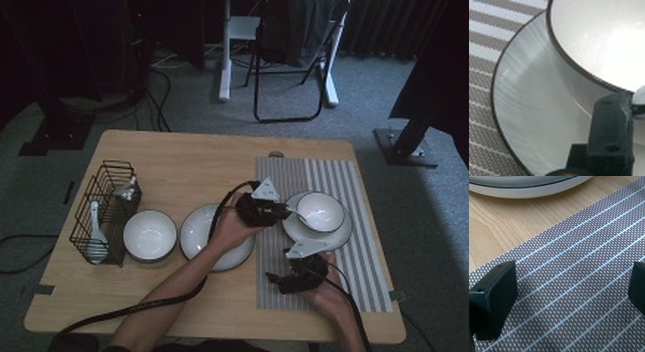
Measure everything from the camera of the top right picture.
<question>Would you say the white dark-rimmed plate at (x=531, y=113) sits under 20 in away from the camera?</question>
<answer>yep</answer>
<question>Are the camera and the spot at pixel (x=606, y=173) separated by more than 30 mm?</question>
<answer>yep</answer>
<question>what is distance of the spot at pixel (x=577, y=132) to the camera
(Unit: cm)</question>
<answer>The spot at pixel (x=577, y=132) sits about 20.6 cm away.</answer>
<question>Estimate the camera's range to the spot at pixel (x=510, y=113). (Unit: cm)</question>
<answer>That's 19.8 cm.</answer>
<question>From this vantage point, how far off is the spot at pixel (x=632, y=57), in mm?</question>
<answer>The depth is 206 mm.</answer>
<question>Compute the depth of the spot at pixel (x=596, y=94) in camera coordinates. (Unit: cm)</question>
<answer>Close to 14.8 cm.</answer>
